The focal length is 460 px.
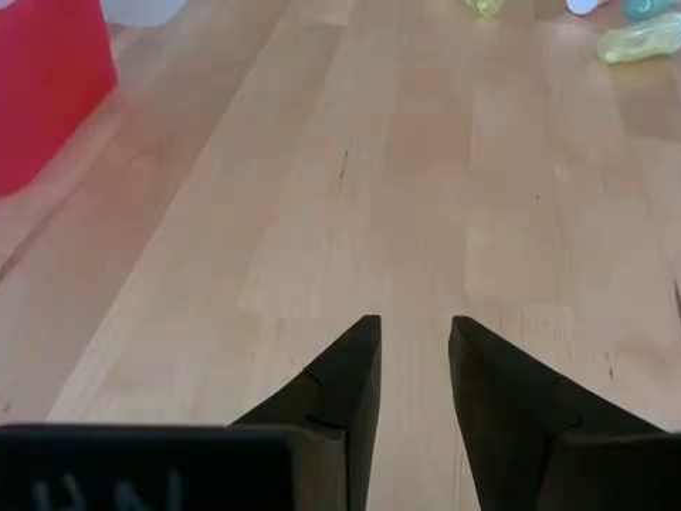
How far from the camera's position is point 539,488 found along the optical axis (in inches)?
2.34

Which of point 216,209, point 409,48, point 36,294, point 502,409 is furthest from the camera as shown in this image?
point 409,48

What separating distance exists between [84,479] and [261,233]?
17.1 cm

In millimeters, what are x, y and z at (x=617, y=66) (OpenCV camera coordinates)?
(187, -128, 296)

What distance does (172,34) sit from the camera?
0.30 meters

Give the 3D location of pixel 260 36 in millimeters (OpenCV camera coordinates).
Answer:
(-51, -142, 301)

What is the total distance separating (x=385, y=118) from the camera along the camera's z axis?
254 mm

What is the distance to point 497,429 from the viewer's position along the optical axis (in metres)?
0.07

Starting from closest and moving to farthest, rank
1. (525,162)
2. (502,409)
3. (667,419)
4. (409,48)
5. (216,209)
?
1. (502,409)
2. (667,419)
3. (216,209)
4. (525,162)
5. (409,48)

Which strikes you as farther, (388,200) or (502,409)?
(388,200)

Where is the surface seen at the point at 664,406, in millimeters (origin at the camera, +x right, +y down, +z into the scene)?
(119, 56, 159)

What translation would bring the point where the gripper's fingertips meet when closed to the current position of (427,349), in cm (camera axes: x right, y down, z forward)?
(1.5, 1.6, 6.4)

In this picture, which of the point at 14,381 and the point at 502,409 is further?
the point at 14,381

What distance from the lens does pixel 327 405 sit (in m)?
0.07

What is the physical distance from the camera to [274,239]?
0.664 ft

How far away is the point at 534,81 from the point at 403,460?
0.798 ft

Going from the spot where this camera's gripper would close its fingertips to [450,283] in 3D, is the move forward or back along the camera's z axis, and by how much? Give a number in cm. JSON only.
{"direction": "forward", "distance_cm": 8.2}

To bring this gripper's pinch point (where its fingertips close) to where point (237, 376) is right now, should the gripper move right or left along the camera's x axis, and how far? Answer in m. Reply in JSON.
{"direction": "left", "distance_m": 0.054}

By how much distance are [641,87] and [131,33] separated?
1.075 ft

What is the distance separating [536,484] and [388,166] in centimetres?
18.8

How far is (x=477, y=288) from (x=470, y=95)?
13.8 cm

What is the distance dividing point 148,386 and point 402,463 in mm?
90

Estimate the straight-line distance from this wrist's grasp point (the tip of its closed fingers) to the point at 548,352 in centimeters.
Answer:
9.0

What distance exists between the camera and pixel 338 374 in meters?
0.07

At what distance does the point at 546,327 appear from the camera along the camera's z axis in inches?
7.02

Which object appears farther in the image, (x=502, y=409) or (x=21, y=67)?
(x=21, y=67)

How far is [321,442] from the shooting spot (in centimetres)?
4.2
